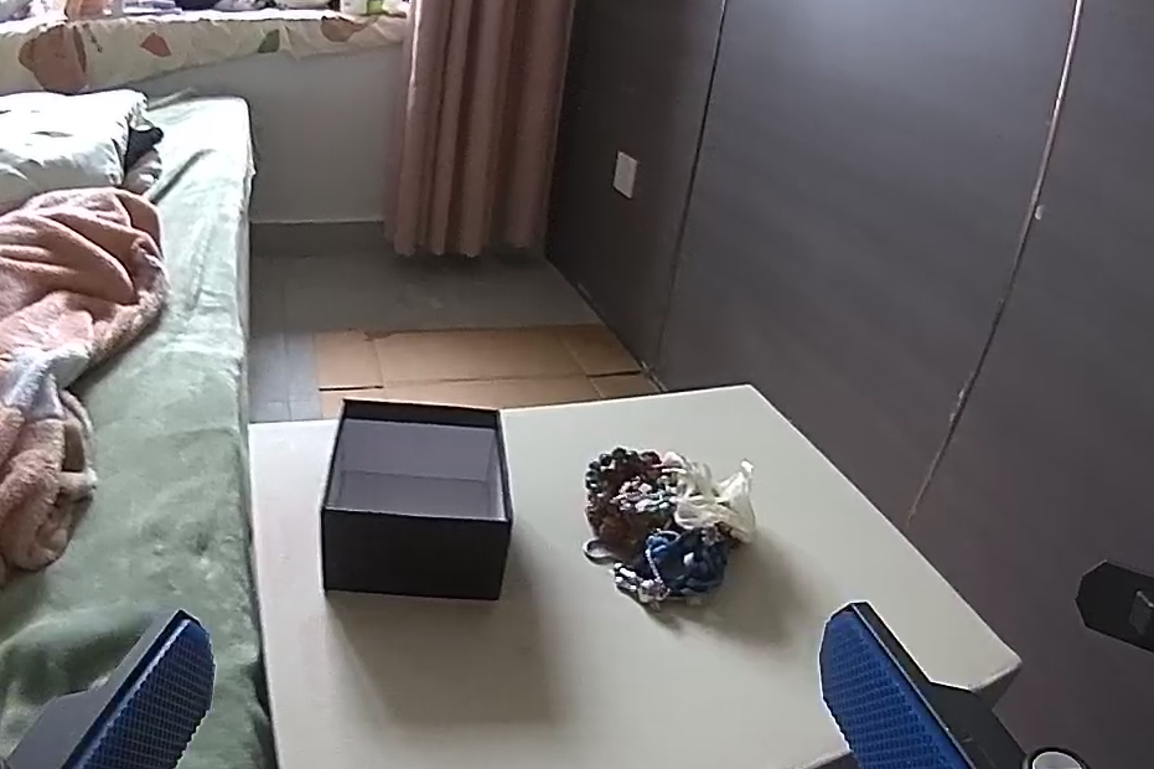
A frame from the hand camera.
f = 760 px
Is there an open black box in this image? yes
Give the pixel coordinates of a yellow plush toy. not in this picture
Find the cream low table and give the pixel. (550, 722)
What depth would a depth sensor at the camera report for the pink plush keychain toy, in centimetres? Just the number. not in view
